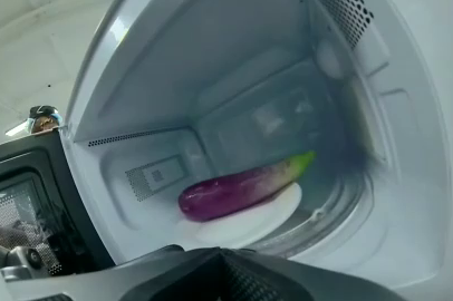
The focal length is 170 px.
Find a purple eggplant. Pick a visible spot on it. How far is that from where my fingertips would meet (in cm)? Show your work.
Where the fingertips would meet: pixel (209, 243), depth ~ 10.7 cm
Purple eggplant: pixel (222, 195), depth ~ 16.8 cm
Forward = object depth - fingertip depth = 16.8 - 10.7 = 6.1 cm
Right of the fingertips ~ 1.0 cm
Down from the fingertips ~ -2.1 cm
Total distance = sqrt(forward**2 + right**2 + down**2) = sqrt(6.1**2 + 1.0**2 + (-2.1)**2) = 6.5 cm
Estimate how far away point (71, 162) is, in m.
0.170
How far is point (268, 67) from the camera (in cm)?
23.8
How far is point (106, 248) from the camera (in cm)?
17.4
